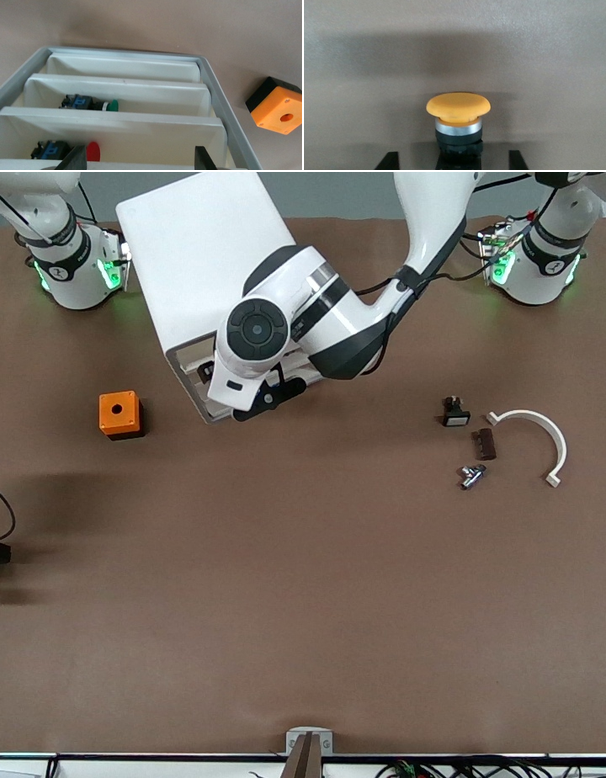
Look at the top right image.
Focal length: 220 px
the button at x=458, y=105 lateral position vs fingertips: right 0.005 m
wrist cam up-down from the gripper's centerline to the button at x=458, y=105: up 0.047 m
